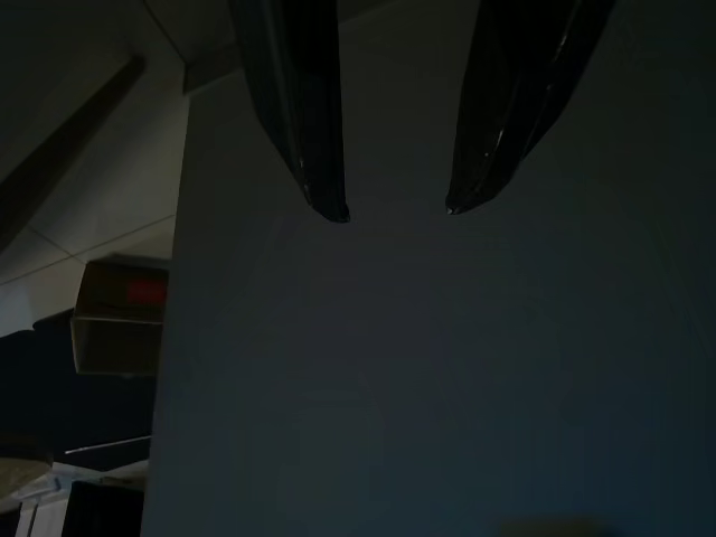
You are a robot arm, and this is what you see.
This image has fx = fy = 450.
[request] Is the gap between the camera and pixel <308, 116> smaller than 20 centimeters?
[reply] yes
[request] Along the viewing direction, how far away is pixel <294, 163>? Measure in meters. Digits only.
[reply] 0.079
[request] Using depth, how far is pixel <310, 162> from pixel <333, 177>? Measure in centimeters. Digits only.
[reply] 0.7
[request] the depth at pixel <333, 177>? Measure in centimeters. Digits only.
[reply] 8.4
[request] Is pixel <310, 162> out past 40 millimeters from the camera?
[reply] yes
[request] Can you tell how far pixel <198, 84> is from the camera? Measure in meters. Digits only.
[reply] 0.777
